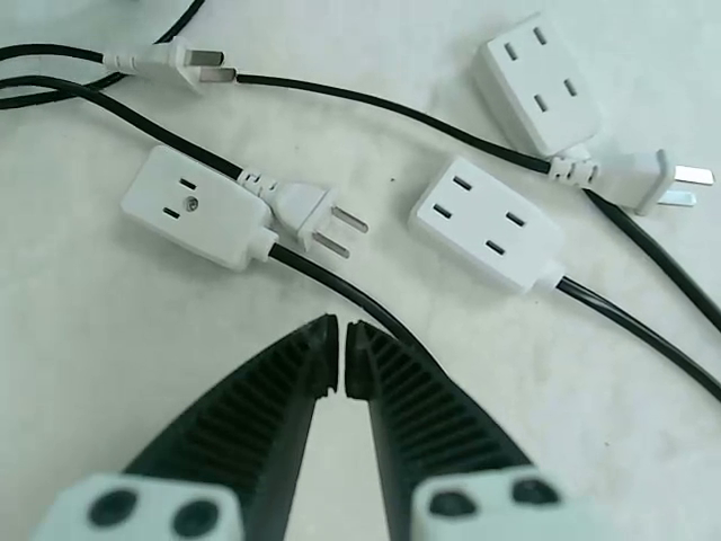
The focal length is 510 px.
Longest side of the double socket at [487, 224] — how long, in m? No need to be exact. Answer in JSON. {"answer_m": 0.06}
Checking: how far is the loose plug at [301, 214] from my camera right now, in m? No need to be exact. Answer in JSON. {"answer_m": 0.19}
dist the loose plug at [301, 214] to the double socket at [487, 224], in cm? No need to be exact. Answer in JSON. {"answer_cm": 7}
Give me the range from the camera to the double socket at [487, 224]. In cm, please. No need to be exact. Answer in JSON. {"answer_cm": 18}
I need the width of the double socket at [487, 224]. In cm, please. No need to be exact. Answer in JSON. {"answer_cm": 3}
